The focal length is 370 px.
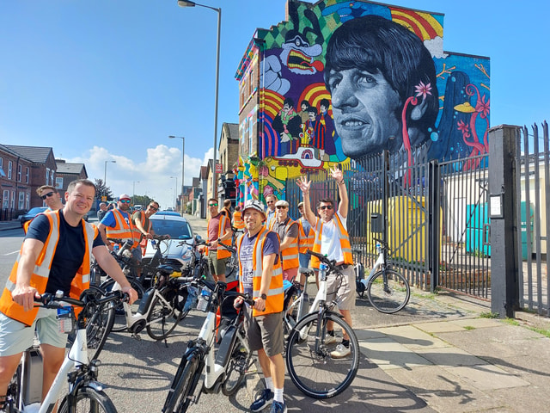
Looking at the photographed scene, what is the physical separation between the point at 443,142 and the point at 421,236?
15448mm

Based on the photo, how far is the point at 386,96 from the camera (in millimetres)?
20703

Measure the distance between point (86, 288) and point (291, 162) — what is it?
55.8ft

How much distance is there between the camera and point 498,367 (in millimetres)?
4254

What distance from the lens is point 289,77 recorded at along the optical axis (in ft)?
64.1

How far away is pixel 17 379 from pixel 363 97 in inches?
797

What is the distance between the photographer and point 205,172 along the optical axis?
61531mm

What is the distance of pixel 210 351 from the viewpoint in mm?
3043

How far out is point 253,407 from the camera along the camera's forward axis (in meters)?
3.32

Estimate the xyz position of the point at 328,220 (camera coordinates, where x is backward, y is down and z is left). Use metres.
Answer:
(-4.96, 0.19, -0.72)

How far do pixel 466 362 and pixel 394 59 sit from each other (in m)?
19.8

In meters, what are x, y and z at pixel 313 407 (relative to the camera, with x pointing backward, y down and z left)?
(-3.45, 1.86, -0.36)

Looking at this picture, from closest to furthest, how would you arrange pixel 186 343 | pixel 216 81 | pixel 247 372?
pixel 247 372
pixel 186 343
pixel 216 81

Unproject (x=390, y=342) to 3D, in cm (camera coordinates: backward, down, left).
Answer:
(-509, 187, -158)

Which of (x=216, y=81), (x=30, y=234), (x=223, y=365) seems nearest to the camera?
(x=30, y=234)

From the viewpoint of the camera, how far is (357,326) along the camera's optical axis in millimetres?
5895

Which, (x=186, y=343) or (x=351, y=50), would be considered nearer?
(x=186, y=343)

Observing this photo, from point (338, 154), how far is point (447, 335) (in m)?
15.6

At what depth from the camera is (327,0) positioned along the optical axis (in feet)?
65.1

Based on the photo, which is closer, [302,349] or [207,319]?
[207,319]

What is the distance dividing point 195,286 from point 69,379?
1388 millimetres

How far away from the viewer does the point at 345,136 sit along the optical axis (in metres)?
20.3
